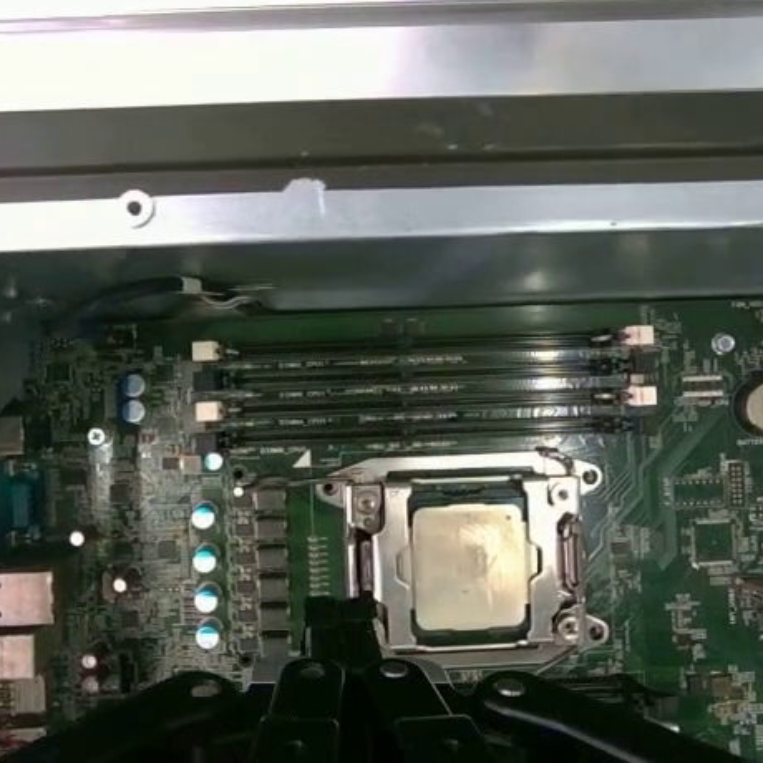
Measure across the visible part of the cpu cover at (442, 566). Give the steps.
True size ~ 8.2 cm
Opposite edges: (348, 573), (581, 558)
Size in the image = sqrt((581 - 348)**2 + (573 - 558)**2) = 233 px
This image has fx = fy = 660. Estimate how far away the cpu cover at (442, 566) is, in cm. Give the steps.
Distance from the camera = focal length * true size / size in the image = 660 * 8.2 / 233 = 23.2 cm
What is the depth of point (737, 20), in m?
0.268
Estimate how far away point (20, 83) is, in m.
0.263
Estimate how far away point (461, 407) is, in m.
0.235
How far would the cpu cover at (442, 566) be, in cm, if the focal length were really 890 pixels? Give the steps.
Distance from the camera = focal length * true size / size in the image = 890 * 8.2 / 233 = 31.3 cm
